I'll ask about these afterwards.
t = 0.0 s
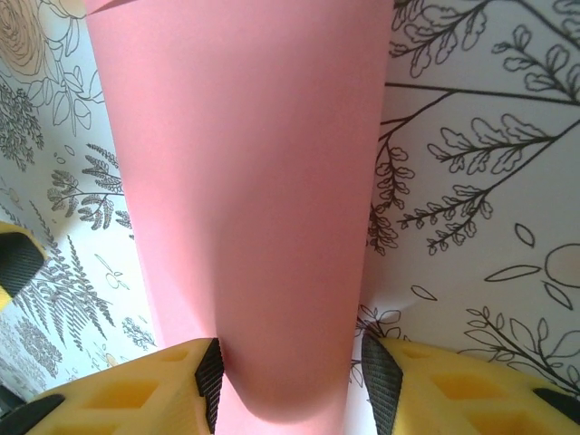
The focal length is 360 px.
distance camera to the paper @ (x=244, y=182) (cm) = 7.9
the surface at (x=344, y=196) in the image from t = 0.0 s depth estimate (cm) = 7.4
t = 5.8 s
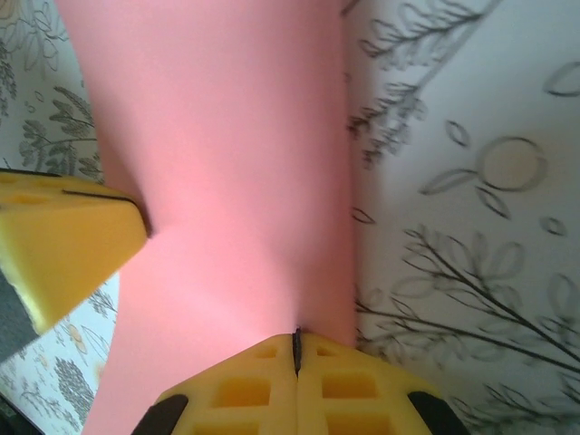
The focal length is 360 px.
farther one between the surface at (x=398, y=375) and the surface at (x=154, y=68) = surface at (x=154, y=68)
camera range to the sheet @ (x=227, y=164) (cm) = 8.7
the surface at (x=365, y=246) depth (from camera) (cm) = 7.5
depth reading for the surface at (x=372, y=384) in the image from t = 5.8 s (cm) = 6.9
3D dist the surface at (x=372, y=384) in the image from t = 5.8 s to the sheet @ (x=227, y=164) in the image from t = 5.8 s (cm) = 5.9
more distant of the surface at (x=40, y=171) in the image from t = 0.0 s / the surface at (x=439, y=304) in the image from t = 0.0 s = surface at (x=40, y=171) in the image from t = 0.0 s
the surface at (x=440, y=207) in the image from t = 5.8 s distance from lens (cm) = 6.4
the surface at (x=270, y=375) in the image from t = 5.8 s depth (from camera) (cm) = 7.0
